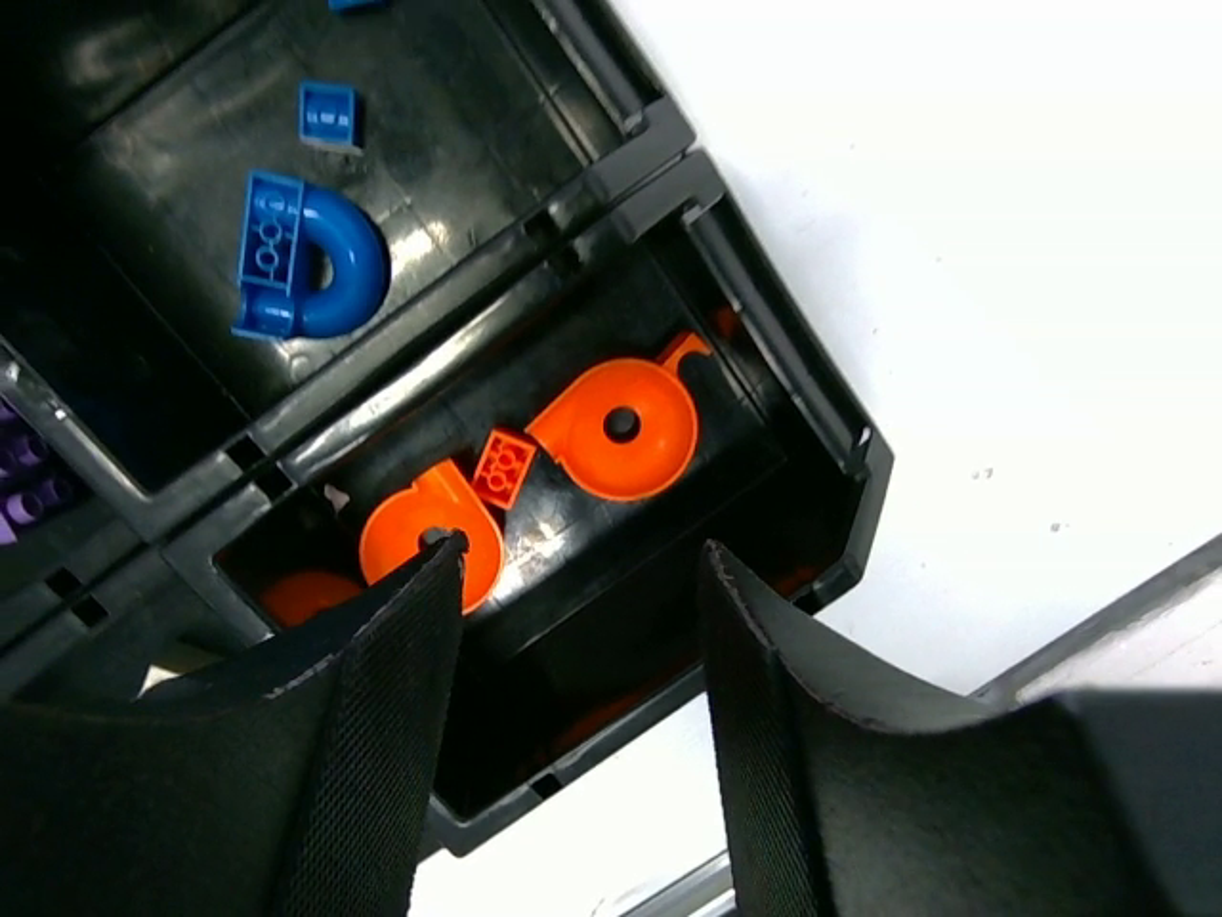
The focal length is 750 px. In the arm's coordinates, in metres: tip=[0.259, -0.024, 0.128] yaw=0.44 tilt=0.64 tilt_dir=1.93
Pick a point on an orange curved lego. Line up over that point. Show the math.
Orange curved lego: at (621, 428)
Where the gripper would land: (574, 441)
Offset right in the image ≈ 0.016 m
Offset up in the image ≈ 0.002 m
Image right, in the arm's axes = (cos(yaw), sin(yaw)) = (cos(0.44), sin(0.44)) = (0.905, 0.426)
Image up, in the arm's axes = (-sin(yaw), cos(yaw)) = (-0.426, 0.905)
Move = offset right × image right + offset up × image up = 0.016 × (0.905, 0.426) + 0.002 × (-0.426, 0.905) = (0.014, 0.009) m
Goal = tip + move = (0.259, -0.024) + (0.014, 0.009) = (0.273, -0.015) m
Length of the move = √(0.014² + 0.009²) = 0.017 m
Lined up to begin with (within 0.02 m)? 0.017 < 0.02, so yes
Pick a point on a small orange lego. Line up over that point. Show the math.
Small orange lego: at (506, 457)
Where the gripper would land: (574, 441)
Offset right in the image ≈ -0.023 m
Offset up in the image ≈ -0.008 m
Image right, in the arm's axes = (cos(yaw), sin(yaw)) = (cos(0.44), sin(0.44)) = (0.905, 0.426)
Image up, in the arm's axes = (-sin(yaw), cos(yaw)) = (-0.426, 0.905)
Move = offset right × image right + offset up × image up = -0.023 × (0.905, 0.426) + (-0.008) × (-0.426, 0.905) = (-0.017, -0.017) m
Goal = tip + move = (0.259, -0.024) + (-0.017, -0.017) = (0.242, -0.041) m
Length of the move = √((-0.017)² + (-0.017)²) = 0.024 m
Lined up to begin with (within 0.02 m)? 0.024 ≥ 0.02, so no
